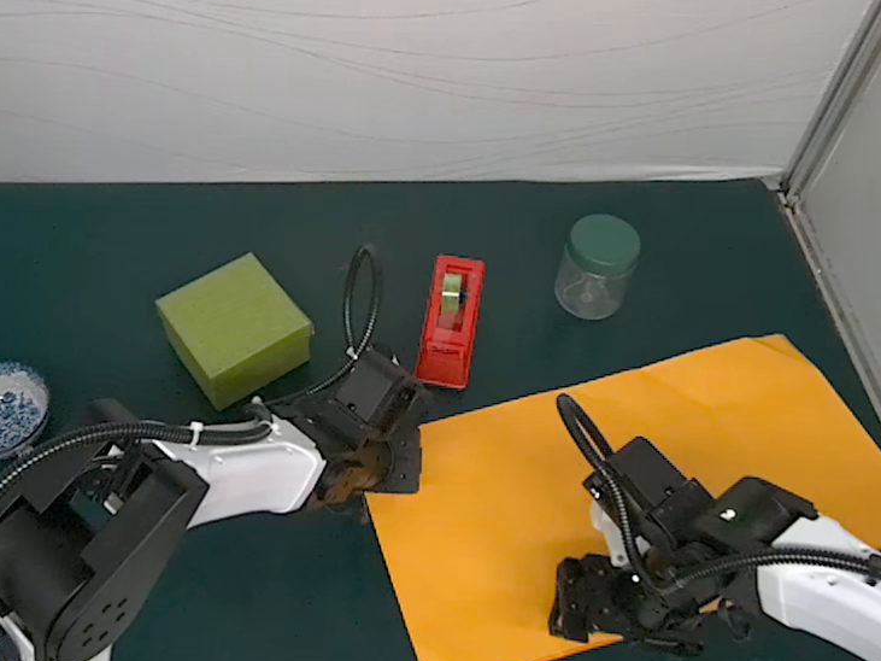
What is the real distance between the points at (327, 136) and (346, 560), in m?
0.558
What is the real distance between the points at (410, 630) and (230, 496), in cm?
36.0
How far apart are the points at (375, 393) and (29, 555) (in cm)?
33.5
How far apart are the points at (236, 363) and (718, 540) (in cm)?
53.6
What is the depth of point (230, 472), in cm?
57.1
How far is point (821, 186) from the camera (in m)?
1.250
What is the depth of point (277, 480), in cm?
63.8
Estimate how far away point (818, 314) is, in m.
1.122
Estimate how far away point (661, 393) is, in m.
1.027
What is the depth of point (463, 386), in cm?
103.2
